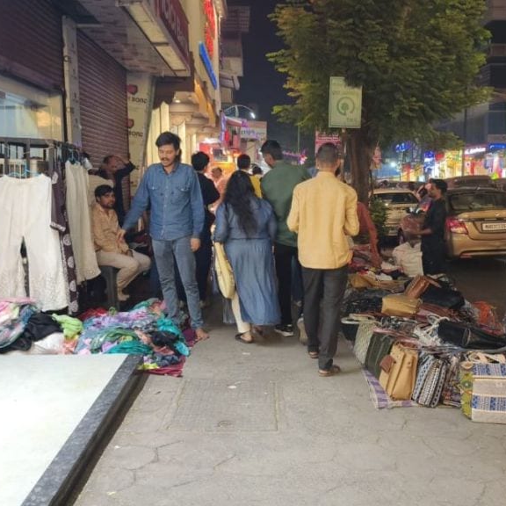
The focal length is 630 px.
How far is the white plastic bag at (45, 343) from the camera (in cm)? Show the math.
Endpoints: (28, 351), (65, 350)
Real size: about 32.5 cm
Apparent size = sqrt((65 - 28)^2 + (351 - 350)^2) = 37 px
Distance = focal length * real size / apparent size = 630 * 32.5 / 37 = 553.4 cm
